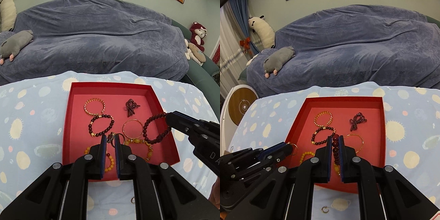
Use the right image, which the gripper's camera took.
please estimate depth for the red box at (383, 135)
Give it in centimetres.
20.7cm
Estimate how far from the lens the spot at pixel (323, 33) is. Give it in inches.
36.9in
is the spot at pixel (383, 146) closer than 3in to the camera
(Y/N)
N
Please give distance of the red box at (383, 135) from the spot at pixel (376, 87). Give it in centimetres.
21.2cm
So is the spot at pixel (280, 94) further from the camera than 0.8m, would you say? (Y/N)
N
